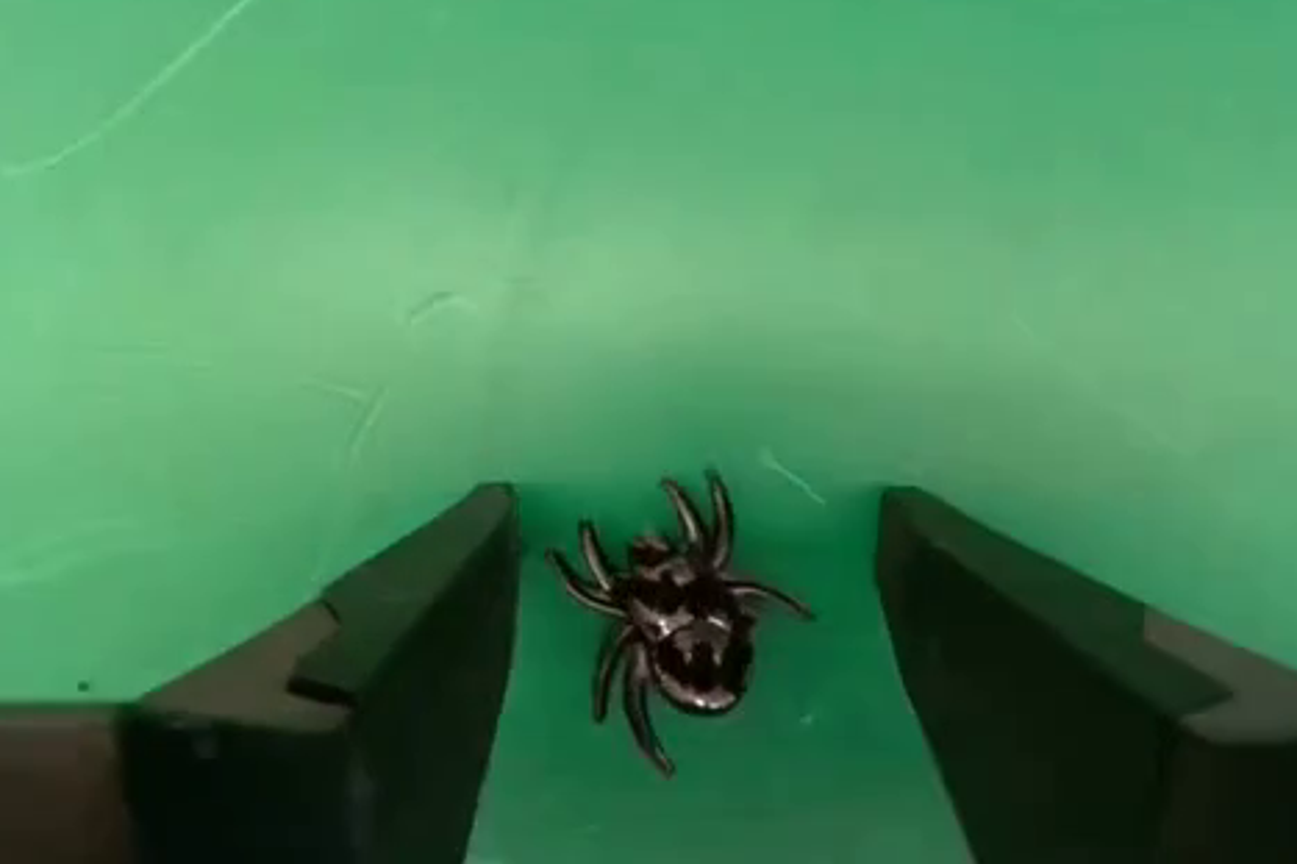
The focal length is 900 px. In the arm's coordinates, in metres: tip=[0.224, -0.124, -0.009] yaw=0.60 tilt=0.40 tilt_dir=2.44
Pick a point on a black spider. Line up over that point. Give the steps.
Black spider: pixel (673, 626)
Going straight down, the gripper lands at: (709, 524)
Error right in the picture ≈ -0.004 m
Error up in the picture ≈ -0.011 m
Picture right, in the arm's axes = (cos(yaw), sin(yaw)) = (cos(0.60), sin(0.60)) = (0.825, 0.565)
Picture up, in the arm's axes = (-sin(yaw), cos(yaw)) = (-0.565, 0.825)
Move = error right × picture right + error up × picture up = -0.004 × (0.825, 0.565) + (-0.011) × (-0.565, 0.825) = (0.003, -0.011) m
Goal = tip + move = (0.224, -0.124) + (0.003, -0.011) = (0.227, -0.135) m
Length of the move = √(0.003² + (-0.011)²) = 0.011 m
Lined up before the move (within 0.02 m)? 0.011 < 0.02, so yes
